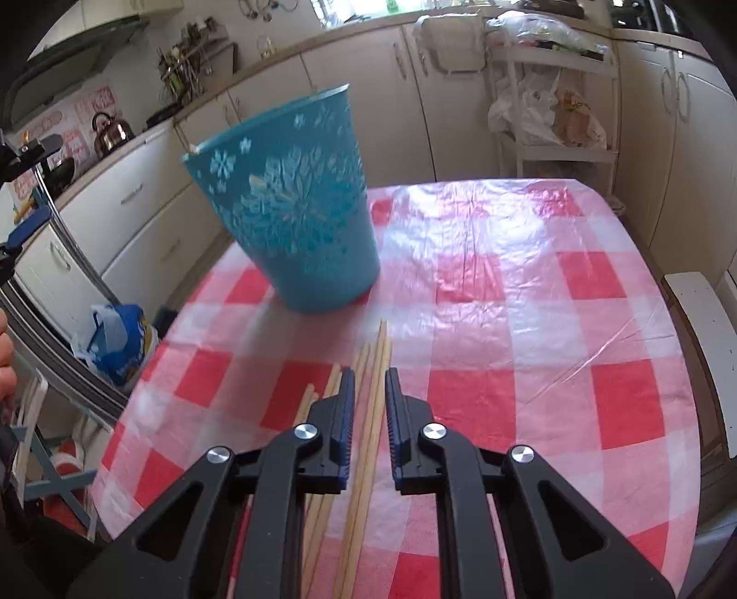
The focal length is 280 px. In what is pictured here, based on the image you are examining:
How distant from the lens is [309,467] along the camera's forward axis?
67mm

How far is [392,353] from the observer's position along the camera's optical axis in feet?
0.633

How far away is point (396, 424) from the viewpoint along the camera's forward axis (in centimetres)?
8.5

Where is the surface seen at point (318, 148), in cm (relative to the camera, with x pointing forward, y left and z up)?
(14.1, 2.9, 9.1)

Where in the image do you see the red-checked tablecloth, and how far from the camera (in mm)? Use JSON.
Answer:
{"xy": [530, 322], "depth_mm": 176}

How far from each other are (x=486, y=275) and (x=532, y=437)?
0.435 feet

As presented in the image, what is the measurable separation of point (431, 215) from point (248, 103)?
1.090 meters

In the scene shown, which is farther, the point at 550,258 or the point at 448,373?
the point at 550,258

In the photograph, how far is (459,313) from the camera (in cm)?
20.0

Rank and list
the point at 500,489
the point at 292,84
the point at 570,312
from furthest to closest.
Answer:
the point at 292,84
the point at 570,312
the point at 500,489

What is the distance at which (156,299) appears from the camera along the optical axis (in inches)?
39.27

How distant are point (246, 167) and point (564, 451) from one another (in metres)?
0.233

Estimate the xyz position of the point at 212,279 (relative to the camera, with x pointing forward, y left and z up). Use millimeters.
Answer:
(323, 203, 37)

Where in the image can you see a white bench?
[699,331]

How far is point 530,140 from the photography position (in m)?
0.568

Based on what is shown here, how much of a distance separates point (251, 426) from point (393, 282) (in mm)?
162

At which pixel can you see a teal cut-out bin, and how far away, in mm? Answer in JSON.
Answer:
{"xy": [294, 208], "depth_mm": 157}

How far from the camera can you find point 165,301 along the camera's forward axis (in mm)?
1047

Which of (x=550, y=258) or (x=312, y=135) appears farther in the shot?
(x=550, y=258)

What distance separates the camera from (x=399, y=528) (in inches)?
4.53
